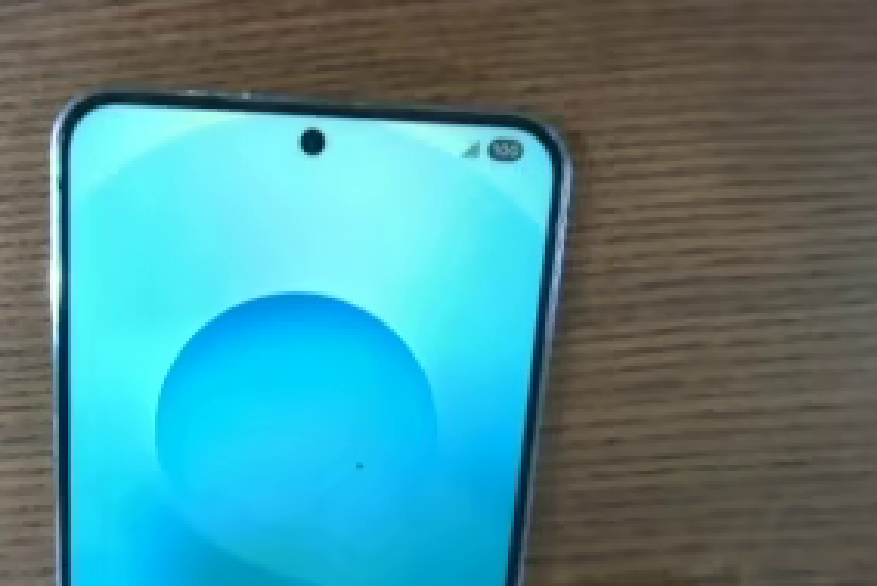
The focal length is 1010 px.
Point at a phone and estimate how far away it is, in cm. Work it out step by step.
Pixel: (311, 246)
Opposite edges: (59, 532), (517, 552)
Size in pixels = sqrt((517 - 59)**2 + (552 - 532)**2) = 458 px
Real size ~ 7.0 cm
Distance from the camera = focal length * real size / size in pixels = 1010 * 7.0 / 458 = 15.4 cm
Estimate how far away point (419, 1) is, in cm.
14.2
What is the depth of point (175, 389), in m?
0.15
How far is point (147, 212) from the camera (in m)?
0.14
